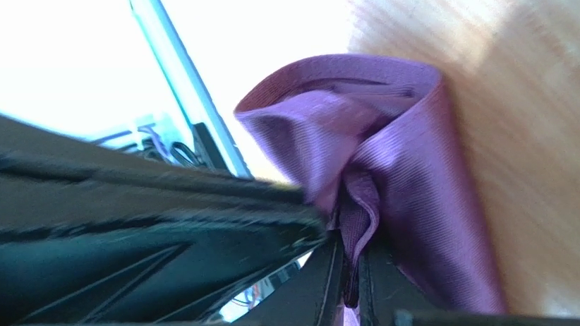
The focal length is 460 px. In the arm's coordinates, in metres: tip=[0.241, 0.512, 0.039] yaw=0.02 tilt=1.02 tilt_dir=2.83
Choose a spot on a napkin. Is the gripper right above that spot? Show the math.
Napkin: pixel (418, 170)
Going straight down, the gripper lands at: (399, 215)
Error right in the image ≈ 0.026 m
Error up in the image ≈ 0.038 m
Image right, in the arm's axes = (cos(yaw), sin(yaw)) = (cos(0.02), sin(0.02)) = (1.000, 0.020)
Image up, in the arm's axes = (-sin(yaw), cos(yaw)) = (-0.020, 1.000)
Move = error right × image right + error up × image up = 0.026 × (1.000, 0.020) + 0.038 × (-0.020, 1.000) = (0.025, 0.039) m
Goal = tip + move = (0.241, 0.512) + (0.025, 0.039) = (0.266, 0.551) m
Distance to move = √(0.025² + 0.039²) = 0.046 m
Lined up (within 0.02 m)? 0.046 ≥ 0.02, so no
